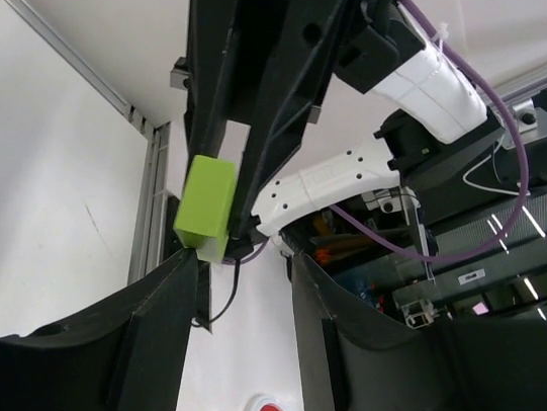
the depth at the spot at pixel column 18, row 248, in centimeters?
~36.5 cm
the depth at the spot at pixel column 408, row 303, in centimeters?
~447.8 cm
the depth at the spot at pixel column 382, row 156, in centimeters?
~49.6 cm
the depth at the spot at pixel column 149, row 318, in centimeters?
~8.7 cm
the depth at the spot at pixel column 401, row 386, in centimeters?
~4.5 cm
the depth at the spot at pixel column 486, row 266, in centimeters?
~419.8 cm
